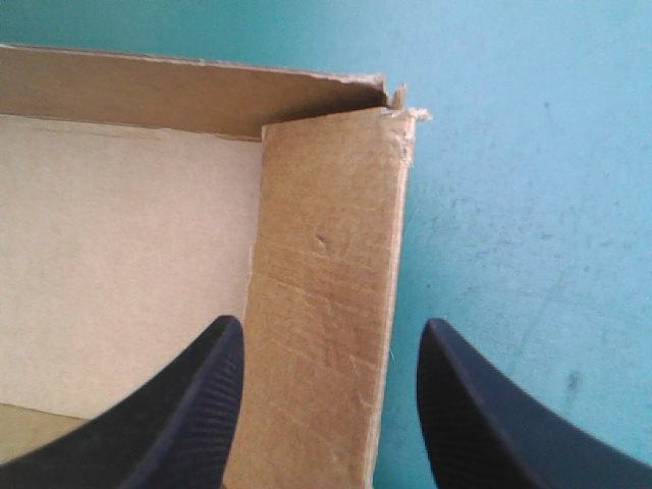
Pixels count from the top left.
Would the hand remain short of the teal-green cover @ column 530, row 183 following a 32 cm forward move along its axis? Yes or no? no
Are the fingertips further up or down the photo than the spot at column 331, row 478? up
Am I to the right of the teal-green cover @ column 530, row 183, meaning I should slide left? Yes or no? no
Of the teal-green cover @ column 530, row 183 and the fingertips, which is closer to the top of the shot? the teal-green cover @ column 530, row 183
